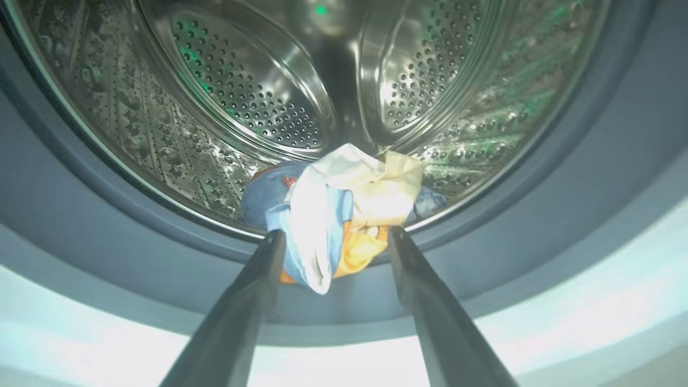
Measured from the camera, the clothes at (344, 215) are 0.170 meters away.
The picture puts the grey-blue gasket at (107, 230) at a depth of 0.141 meters.
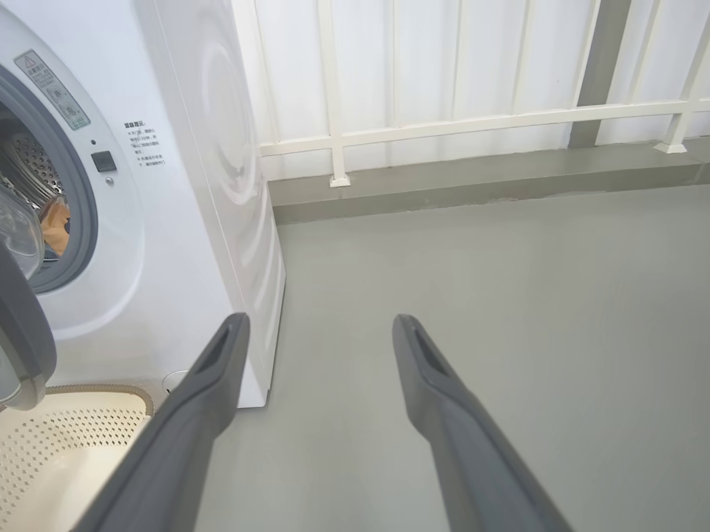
Measured from the camera, the white railing at (504, 119) is 1.141 meters away.
The picture puts pixel (526, 58) at a depth of 1.076 meters.
